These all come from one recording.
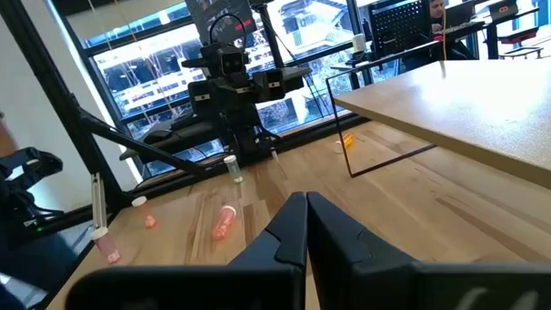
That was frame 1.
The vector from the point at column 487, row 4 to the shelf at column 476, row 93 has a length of 292 centimetres.
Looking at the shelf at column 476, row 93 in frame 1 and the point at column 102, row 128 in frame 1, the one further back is the point at column 102, row 128 in frame 1.
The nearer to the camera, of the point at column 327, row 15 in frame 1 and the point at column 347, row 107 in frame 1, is the point at column 347, row 107 in frame 1.
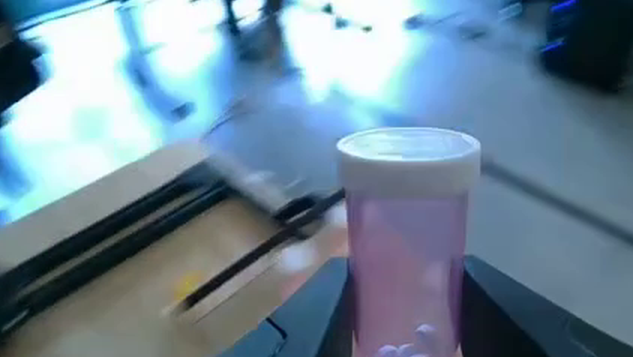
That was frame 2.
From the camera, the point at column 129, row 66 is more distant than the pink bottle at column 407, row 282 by 278 centimetres.
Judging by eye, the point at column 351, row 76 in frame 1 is 255 centimetres from the camera.
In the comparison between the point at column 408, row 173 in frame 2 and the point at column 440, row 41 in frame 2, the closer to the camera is the point at column 408, row 173 in frame 2.
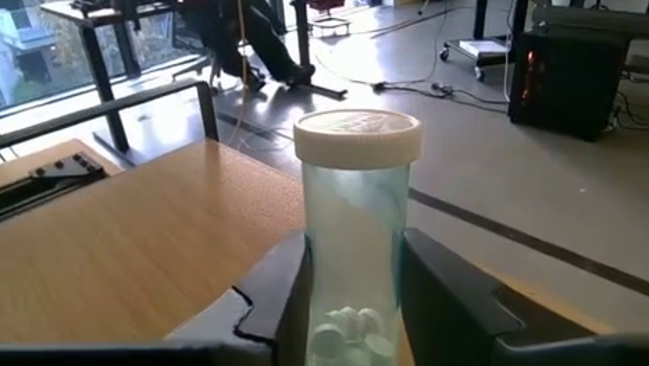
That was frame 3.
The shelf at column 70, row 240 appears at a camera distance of 17 centimetres.
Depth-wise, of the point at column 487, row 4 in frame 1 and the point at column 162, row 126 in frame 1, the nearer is the point at column 162, row 126 in frame 1.
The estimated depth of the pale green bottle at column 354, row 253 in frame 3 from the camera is 9 centimetres.
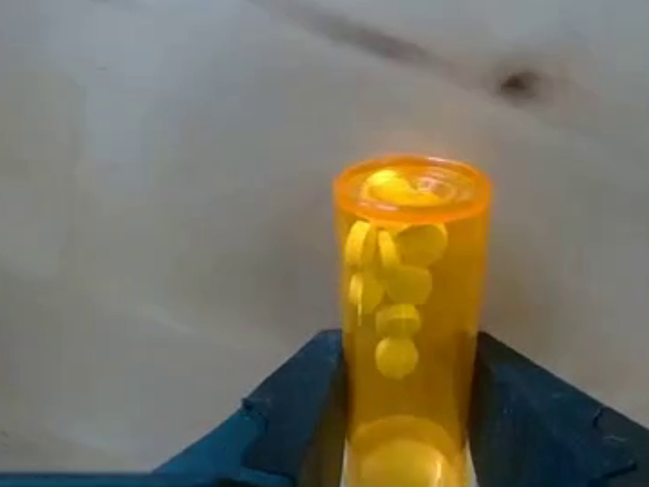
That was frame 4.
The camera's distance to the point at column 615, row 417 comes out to 7 centimetres.
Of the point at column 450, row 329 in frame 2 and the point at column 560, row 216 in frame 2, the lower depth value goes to the point at column 450, row 329 in frame 2.
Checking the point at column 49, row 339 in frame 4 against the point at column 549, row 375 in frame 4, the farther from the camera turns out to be the point at column 49, row 339 in frame 4.
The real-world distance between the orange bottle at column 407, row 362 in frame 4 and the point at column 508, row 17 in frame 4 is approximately 5 centimetres.
